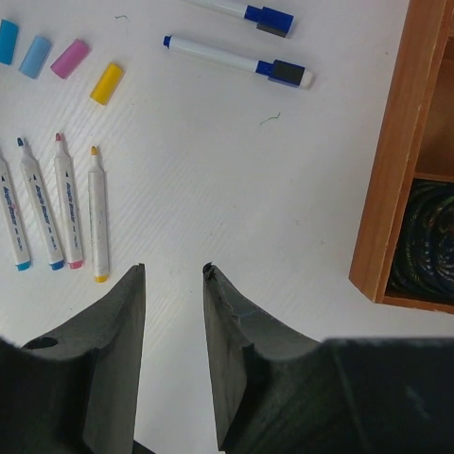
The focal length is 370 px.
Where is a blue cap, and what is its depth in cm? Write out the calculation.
Pixel: (37, 56)
Endpoints: (27, 75), (45, 38)
Size in the image = sqrt((45 - 27)**2 + (75 - 38)**2) = 41 px
True size ~ 3.0 cm
Distance = focal length * true size / size in the image = 370 * 3.0 / 41 = 27.1 cm
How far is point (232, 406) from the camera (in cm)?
7.1
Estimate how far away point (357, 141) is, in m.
0.278
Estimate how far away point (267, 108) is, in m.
0.279
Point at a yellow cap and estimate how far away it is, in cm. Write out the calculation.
Pixel: (110, 79)
Endpoints: (97, 101), (117, 66)
Size in the image = sqrt((117 - 97)**2 + (101 - 66)**2) = 40 px
True size ~ 3.0 cm
Distance = focal length * true size / size in the image = 370 * 3.0 / 40 = 27.8 cm
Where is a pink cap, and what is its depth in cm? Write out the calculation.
Pixel: (77, 52)
Endpoints: (57, 74), (84, 43)
Size in the image = sqrt((84 - 57)**2 + (74 - 43)**2) = 41 px
True size ~ 3.0 cm
Distance = focal length * true size / size in the image = 370 * 3.0 / 41 = 27.1 cm
